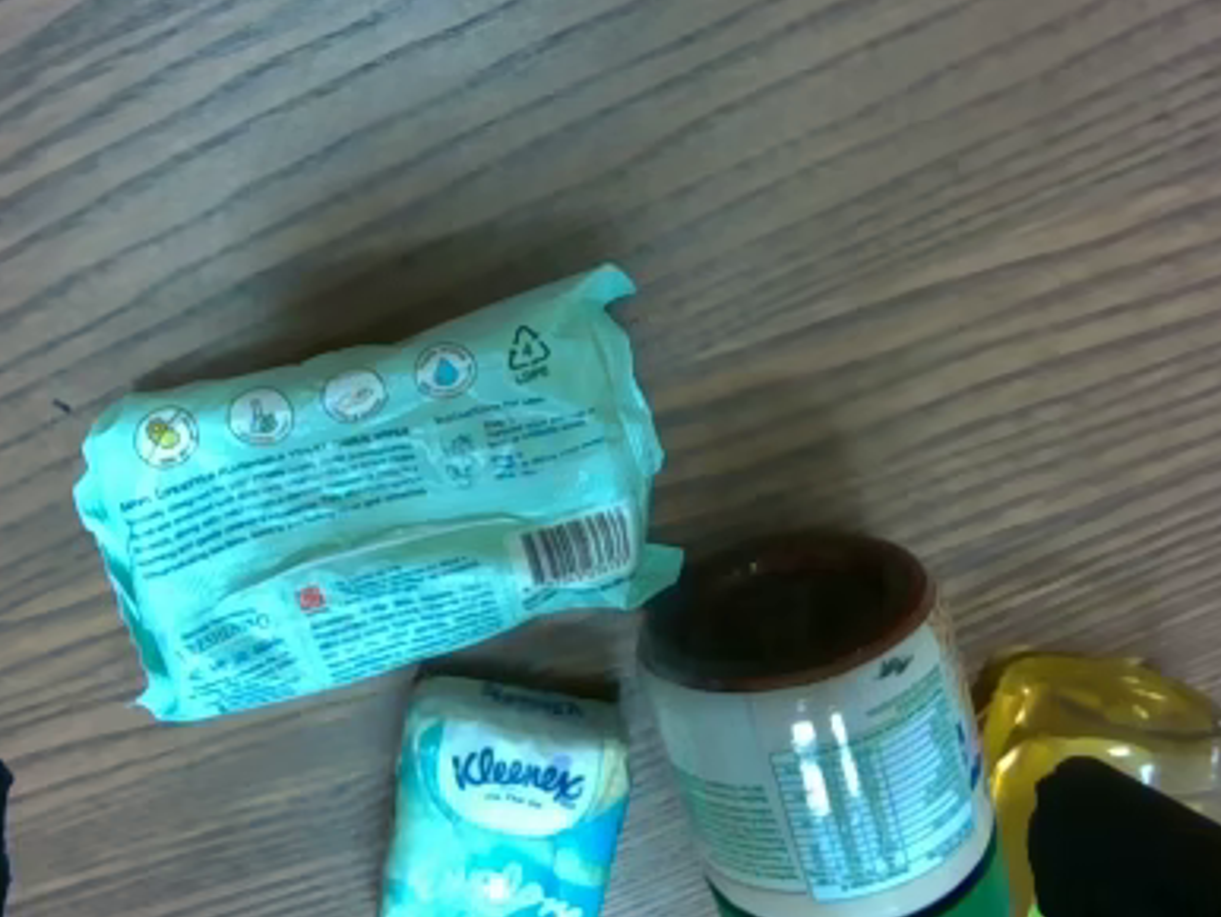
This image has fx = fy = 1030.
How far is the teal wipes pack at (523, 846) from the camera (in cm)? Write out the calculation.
True span ≈ 5.0 cm
Edge pixels: (397, 831), (610, 857)
Apparent span = √((610 - 397)² + (857 - 831)²) = 215 px
Depth = focal length × true span / apparent span = 1030 × 5.0 / 215 = 24.0 cm
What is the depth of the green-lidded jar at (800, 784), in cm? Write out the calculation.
True span ≈ 5.9 cm
Edge pixels: (690, 814), (974, 739)
Apparent span = √((974 - 690)² + (814 - 739)²) = 294 px
Depth = focal length × true span / apparent span = 1030 × 5.9 / 294 = 20.7 cm
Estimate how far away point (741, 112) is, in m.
0.226
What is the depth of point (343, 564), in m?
0.219
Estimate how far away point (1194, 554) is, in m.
0.264
